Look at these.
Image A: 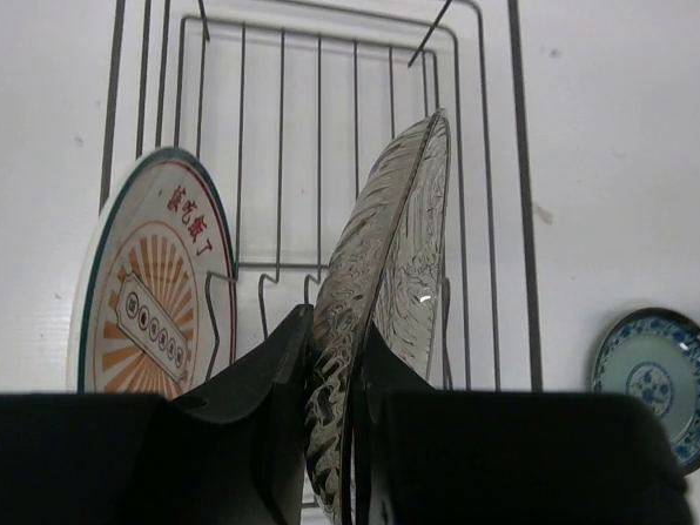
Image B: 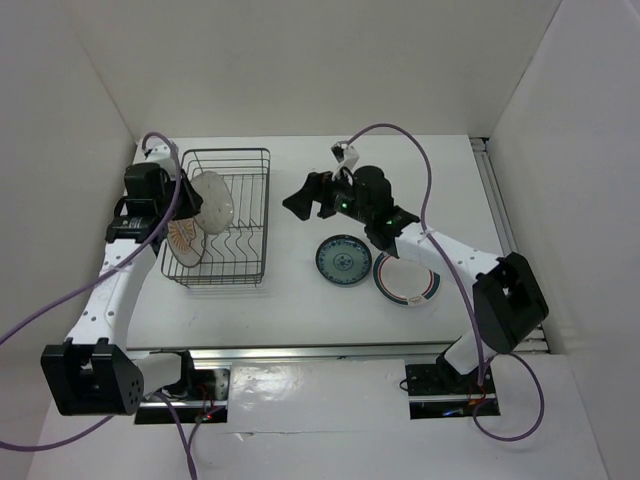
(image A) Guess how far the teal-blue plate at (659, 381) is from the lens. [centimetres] About 42.5 centimetres.
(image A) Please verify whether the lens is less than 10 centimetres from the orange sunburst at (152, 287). No.
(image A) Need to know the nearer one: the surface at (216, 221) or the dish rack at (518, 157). The surface at (216, 221).
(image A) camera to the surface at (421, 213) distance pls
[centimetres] About 18.3 centimetres.
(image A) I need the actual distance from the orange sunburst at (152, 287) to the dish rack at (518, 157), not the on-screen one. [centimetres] About 34.2 centimetres.
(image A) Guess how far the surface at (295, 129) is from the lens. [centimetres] About 38.2 centimetres.
